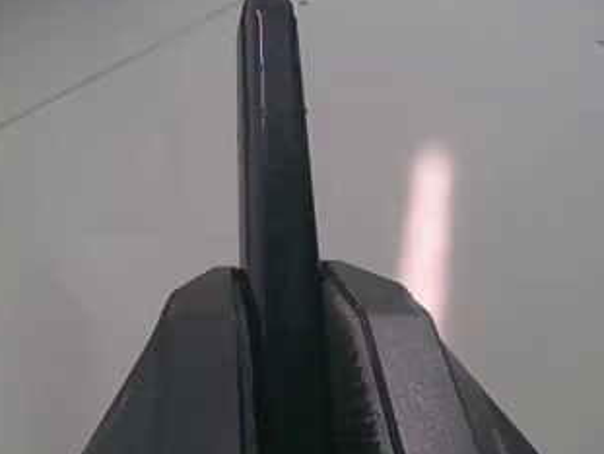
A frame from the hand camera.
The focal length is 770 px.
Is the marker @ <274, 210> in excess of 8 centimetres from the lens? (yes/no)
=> yes
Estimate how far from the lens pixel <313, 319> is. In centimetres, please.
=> Depth: 8.7 centimetres.
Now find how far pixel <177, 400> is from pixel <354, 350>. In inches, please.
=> Around 0.7 inches.
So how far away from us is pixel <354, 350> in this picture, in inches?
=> It's roughly 3.0 inches from the lens.
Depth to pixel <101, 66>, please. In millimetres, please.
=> The camera is 290 millimetres from pixel <101, 66>.
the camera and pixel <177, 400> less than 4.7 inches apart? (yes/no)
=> yes
